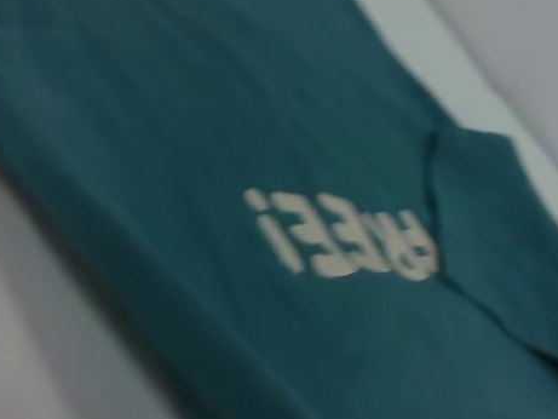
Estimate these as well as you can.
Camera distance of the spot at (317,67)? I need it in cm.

Around 54.0 centimetres.

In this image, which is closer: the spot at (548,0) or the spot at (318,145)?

The spot at (318,145).

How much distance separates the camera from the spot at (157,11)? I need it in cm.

Around 41.9 centimetres.

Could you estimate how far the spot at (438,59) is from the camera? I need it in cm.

Around 84.2 centimetres.

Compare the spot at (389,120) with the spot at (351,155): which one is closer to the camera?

The spot at (351,155).

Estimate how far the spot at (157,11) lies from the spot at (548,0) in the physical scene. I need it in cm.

Around 67.4 centimetres.

